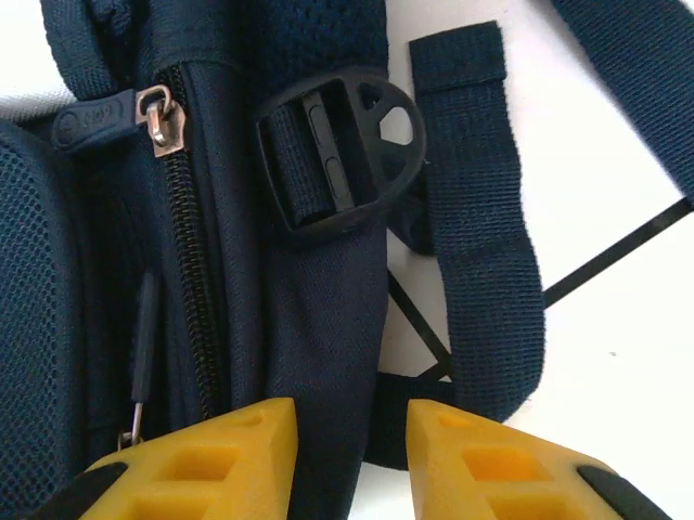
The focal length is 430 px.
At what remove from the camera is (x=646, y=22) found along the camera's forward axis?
0.105 meters

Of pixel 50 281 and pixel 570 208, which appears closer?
pixel 50 281

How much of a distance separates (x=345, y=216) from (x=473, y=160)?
0.041 metres

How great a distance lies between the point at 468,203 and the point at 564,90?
0.040 meters

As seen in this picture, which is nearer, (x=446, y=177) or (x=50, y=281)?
(x=50, y=281)

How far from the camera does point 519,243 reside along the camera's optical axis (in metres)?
0.106

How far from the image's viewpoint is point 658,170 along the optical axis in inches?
4.11

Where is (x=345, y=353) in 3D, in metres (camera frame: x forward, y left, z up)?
(0.095, 0.000, -0.020)

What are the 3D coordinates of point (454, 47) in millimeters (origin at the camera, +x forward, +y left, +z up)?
(116, -30, 59)

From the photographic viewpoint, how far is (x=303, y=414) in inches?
3.62

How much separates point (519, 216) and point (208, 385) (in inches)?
3.28

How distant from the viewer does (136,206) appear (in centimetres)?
10.1

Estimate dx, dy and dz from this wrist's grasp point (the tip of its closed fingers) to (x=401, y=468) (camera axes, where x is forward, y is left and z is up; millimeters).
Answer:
(17, -13, -19)

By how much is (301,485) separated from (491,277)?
0.212 feet

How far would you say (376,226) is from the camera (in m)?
0.098

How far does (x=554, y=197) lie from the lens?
0.110 m

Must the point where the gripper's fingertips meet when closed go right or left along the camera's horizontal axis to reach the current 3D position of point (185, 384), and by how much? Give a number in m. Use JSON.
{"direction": "left", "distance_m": 0.036}

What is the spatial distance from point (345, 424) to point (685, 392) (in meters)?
0.081

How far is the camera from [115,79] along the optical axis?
9.8 cm

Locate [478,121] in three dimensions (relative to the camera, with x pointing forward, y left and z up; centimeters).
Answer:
(11.3, -3.6, 3.7)

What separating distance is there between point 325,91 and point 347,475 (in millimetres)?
85

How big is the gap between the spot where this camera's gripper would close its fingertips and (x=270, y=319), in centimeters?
2.8

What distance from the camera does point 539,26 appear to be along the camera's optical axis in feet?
0.374

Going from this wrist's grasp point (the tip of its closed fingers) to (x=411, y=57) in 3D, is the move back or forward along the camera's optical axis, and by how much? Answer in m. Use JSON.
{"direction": "forward", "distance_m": 0.026}

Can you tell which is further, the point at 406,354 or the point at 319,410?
the point at 406,354
